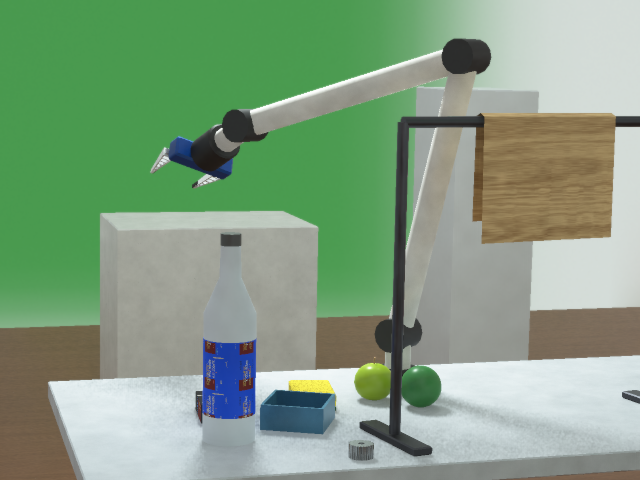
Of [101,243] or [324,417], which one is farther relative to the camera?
[101,243]

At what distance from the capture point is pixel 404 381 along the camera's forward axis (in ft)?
7.116

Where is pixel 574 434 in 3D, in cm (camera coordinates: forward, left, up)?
(204.5, -38.1, -29.1)

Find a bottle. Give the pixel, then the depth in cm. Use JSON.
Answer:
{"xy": [229, 354], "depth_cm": 192.7}

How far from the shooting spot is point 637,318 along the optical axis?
22.769ft

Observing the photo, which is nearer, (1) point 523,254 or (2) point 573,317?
(1) point 523,254

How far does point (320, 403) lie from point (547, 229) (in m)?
0.438

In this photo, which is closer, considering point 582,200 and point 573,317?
point 582,200

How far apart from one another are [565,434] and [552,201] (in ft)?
1.146

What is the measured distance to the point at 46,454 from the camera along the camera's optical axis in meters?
4.370

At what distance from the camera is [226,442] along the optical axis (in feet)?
6.378

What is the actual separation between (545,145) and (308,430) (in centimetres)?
55.0

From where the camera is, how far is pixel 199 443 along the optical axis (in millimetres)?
1957

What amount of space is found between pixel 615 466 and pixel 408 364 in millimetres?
454

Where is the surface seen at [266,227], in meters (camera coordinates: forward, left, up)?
(4.767, 0.187, 0.044)

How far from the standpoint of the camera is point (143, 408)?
2.145m

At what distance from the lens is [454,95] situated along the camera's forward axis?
218.0cm

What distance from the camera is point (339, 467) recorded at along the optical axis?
1855 mm

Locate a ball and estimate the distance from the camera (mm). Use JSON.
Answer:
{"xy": [421, 386], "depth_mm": 2153}
